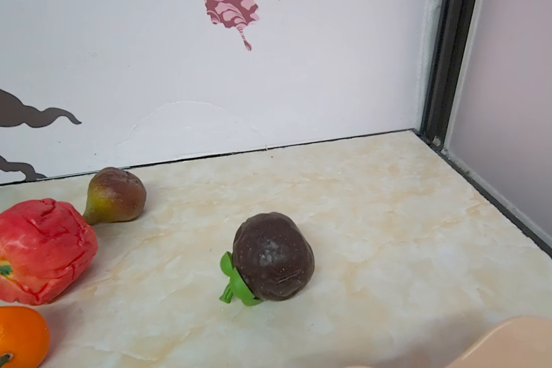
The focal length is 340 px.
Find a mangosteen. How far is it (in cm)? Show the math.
Location: (273, 263)
Edges: (221, 259), (313, 258)
Apparent size = sqrt((313 - 221)^2 + (259 - 258)^2) = 92 px
Physical size ≈ 6.6 cm
Depth = focal length * physical size / apparent size = 340 * 6.6 / 92 = 24.4 cm
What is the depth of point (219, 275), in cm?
28.4
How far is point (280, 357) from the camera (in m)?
0.23
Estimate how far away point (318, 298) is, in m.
0.26
